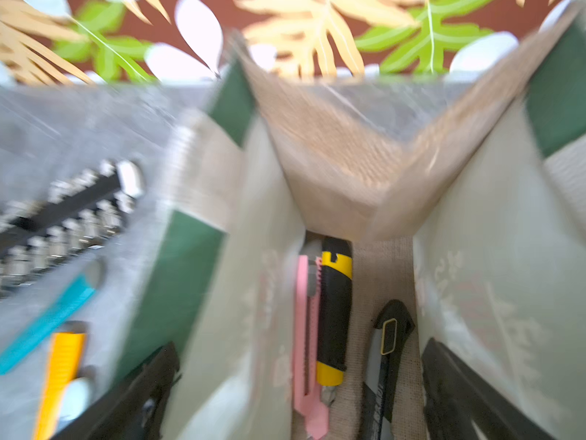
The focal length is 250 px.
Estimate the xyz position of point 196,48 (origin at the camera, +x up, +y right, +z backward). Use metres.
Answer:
(0.257, -0.155, -0.397)

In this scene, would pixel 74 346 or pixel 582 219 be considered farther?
pixel 74 346

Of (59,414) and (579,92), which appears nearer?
(579,92)

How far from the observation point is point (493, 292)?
0.14 metres

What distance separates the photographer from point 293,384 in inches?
9.69

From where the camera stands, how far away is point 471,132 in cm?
12.4

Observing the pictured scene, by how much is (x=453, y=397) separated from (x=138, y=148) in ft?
1.49

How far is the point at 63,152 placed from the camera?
39.7 centimetres

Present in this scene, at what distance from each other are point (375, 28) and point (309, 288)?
0.35 metres

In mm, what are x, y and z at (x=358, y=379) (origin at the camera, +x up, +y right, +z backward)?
(-154, 67, -255)

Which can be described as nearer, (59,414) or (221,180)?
(221,180)

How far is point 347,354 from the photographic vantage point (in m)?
0.26

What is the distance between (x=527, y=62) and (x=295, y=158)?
108mm

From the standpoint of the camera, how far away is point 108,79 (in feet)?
1.52

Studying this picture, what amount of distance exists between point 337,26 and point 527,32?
10.28 inches

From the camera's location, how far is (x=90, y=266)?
31.7cm

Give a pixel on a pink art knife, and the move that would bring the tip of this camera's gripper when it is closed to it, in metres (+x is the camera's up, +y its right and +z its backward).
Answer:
(306, 334), offset (-0.061, 0.013, -0.163)

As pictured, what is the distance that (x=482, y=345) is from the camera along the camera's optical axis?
0.490 ft
